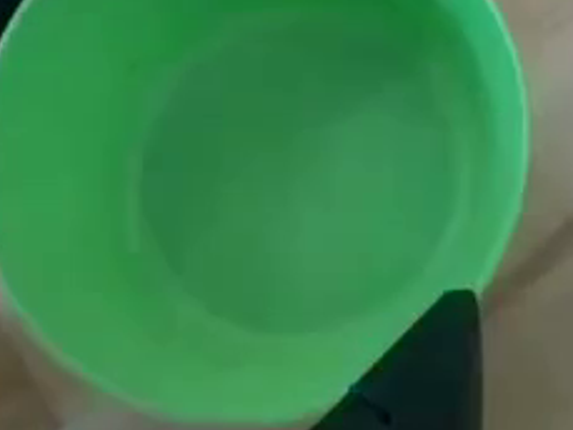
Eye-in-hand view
Q1. what depth is the spot at 444,76 at
Answer in a sentence.
A1. Judging by eye, the spot at 444,76 is 20.5 centimetres from the camera.

Q2. What's the z-distance of the spot at 131,261 from the camera? Answer in a sentence.
A2. Looking through the camera, the spot at 131,261 is about 21.1 centimetres away.

Q3. The spot at 406,408 or the spot at 21,61: which one is farther away from the camera? Answer in a sentence.
A3. For the spot at 406,408 versus the spot at 21,61, the deeper object is the spot at 21,61.

Q4. How much distance separates the camera from the spot at 218,1? Answer in a sentence.
A4. Measured from the camera, the spot at 218,1 is 20.9 centimetres away.

Q5. I'd like to know the distance between the spot at 444,76 and the spot at 131,261. Answer in a sentence.
A5. The distance from the spot at 444,76 to the spot at 131,261 is 9.0 centimetres.

Q6. What distance is the spot at 258,401 from the camera at? Answer in a sentence.
A6. The spot at 258,401 appears at a camera distance of 17.3 centimetres.

Q7. What is the distance between the camera and the spot at 504,316? Answer in a sentence.
A7. The estimated depth of the spot at 504,316 from the camera is 20.0 centimetres.

